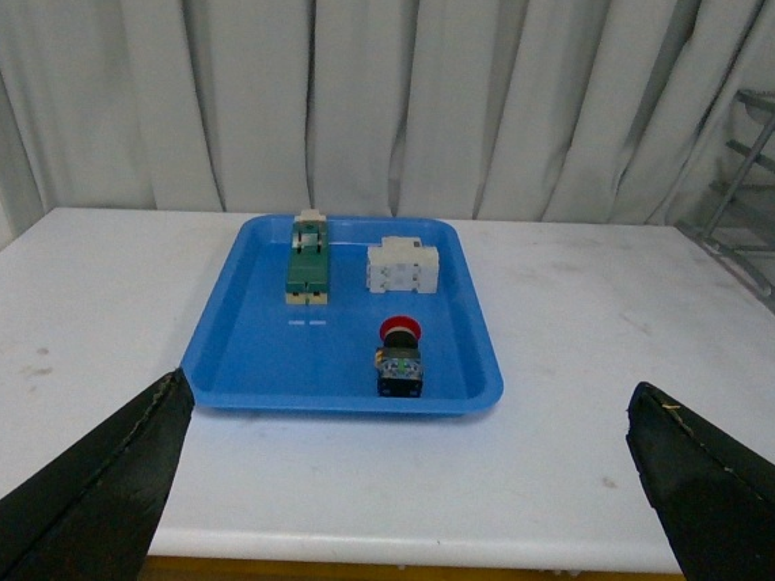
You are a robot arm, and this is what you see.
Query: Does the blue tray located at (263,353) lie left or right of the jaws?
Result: Left
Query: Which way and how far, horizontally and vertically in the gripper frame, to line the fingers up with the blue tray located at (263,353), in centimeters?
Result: 9.1 centimeters left; 25.5 centimeters down
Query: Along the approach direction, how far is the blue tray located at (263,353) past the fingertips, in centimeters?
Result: 31.7 centimeters
